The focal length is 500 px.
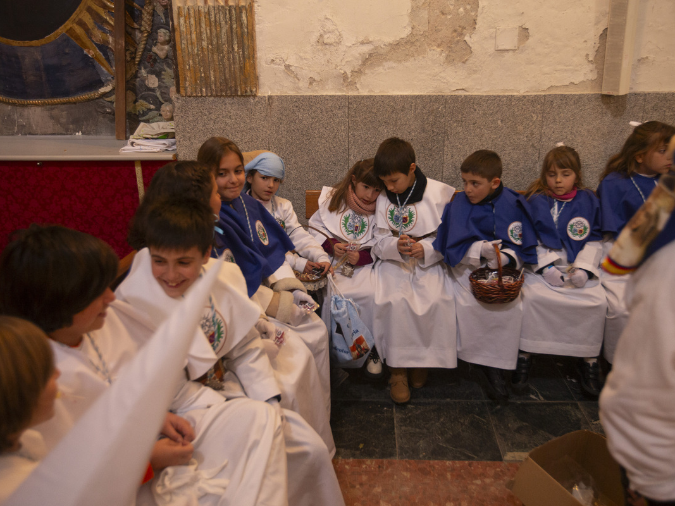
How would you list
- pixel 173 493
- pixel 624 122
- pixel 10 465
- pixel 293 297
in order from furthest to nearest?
pixel 624 122 > pixel 293 297 > pixel 173 493 > pixel 10 465

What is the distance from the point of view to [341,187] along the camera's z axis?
3.47m

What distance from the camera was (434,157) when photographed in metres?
3.78

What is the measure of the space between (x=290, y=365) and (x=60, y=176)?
2920 millimetres

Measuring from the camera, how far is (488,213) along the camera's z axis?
314cm

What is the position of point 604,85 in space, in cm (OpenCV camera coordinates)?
(193, -121, 357)

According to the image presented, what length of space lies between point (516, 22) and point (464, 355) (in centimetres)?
239

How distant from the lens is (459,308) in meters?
3.09

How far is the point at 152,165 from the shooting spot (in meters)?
4.00

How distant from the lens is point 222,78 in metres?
3.70

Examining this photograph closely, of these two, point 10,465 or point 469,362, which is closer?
point 10,465

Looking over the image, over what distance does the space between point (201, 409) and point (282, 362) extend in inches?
24.0

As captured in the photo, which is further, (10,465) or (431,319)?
(431,319)

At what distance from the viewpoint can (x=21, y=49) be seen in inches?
190

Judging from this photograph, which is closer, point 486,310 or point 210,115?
point 486,310

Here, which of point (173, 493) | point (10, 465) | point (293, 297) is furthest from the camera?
point (293, 297)

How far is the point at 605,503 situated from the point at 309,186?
2763 millimetres

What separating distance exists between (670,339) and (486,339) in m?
2.09

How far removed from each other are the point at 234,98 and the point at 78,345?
259cm

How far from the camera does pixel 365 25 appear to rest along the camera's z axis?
11.8 ft

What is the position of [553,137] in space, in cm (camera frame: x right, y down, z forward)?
(161, -86, 369)

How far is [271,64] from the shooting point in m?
3.71

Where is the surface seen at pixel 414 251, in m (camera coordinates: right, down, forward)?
(0.49, -0.01, 3.16)
